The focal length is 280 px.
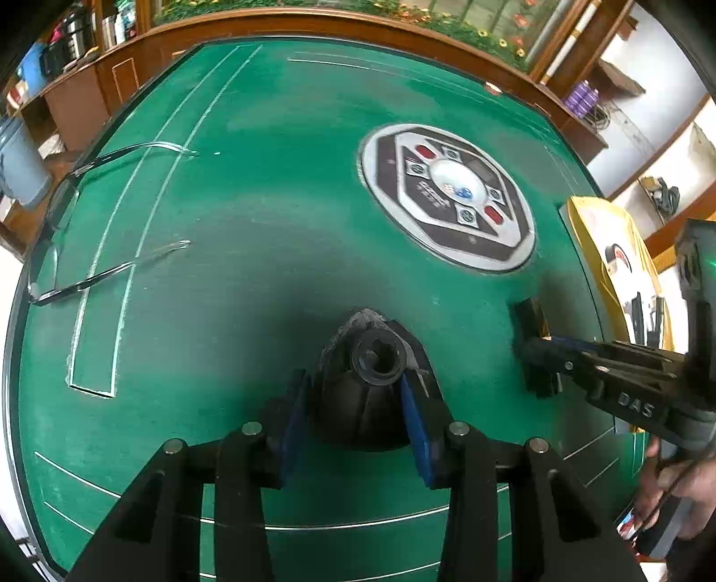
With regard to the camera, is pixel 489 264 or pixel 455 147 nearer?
pixel 489 264

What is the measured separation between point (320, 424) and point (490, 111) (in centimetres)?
51.5

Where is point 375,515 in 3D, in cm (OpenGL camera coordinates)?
(1.1, -12.1, -12.3)

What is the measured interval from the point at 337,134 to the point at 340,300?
0.555 feet

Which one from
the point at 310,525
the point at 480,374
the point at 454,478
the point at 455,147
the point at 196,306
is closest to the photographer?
the point at 454,478

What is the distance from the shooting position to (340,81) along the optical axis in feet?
0.911

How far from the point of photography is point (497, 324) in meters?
0.186

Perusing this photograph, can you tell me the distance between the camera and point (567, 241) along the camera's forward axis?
0.837 ft

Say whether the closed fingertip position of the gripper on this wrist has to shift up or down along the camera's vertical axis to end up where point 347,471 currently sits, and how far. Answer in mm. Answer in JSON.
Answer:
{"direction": "down", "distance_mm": 57}

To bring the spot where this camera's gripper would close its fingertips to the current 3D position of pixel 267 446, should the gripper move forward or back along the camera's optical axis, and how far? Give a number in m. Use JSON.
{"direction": "back", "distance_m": 0.056}

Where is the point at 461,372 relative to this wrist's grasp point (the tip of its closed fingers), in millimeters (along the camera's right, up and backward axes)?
(69, -11, -36)

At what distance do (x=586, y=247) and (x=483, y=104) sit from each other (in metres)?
0.312

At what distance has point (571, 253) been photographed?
0.249 metres

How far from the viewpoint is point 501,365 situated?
6.87 inches

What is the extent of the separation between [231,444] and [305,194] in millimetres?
173

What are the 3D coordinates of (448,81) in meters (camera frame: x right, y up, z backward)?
(0.170, 0.406, -0.365)

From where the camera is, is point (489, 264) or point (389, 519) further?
point (489, 264)

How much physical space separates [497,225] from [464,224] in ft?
0.134

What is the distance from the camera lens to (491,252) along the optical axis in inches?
8.28

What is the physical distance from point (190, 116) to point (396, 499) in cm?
38.1

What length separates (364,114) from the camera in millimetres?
251

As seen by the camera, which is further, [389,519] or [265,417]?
[389,519]

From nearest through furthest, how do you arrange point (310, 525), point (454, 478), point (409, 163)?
point (454, 478), point (310, 525), point (409, 163)

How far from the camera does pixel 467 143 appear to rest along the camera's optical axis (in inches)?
10.74

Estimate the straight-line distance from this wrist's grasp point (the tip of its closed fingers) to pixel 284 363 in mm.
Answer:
42

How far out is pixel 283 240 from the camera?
6.82 inches

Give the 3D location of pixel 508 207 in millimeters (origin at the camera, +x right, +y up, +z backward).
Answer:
(157, 98, -241)
